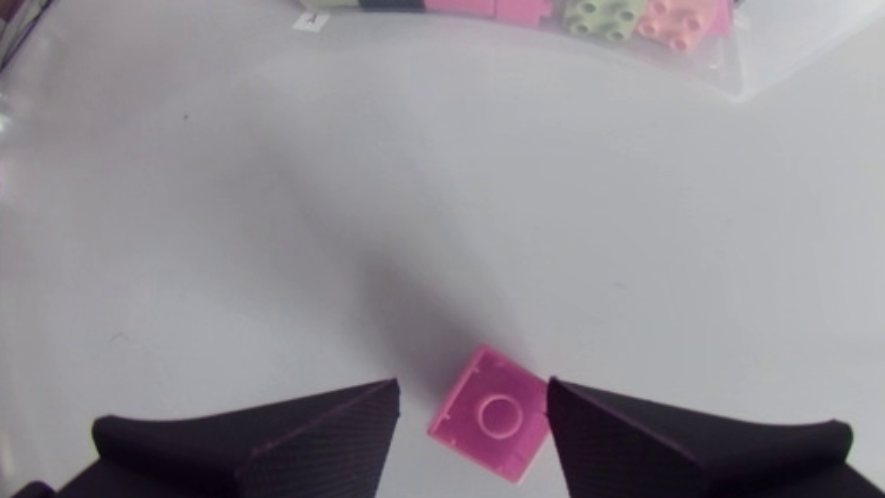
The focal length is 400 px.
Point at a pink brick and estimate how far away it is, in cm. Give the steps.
Position in the image: (488, 424)
Edges: (454, 388), (543, 442)
Span in pixels = √((543 - 454)² + (442 - 388)²) = 104 px
Physical span ≈ 3.2 cm
Distance = focal length · physical span / span in pixels = 400 · 3.2 / 104 = 12.3 cm
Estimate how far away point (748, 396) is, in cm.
13.4
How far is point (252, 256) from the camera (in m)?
0.144
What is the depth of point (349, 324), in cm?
14.0
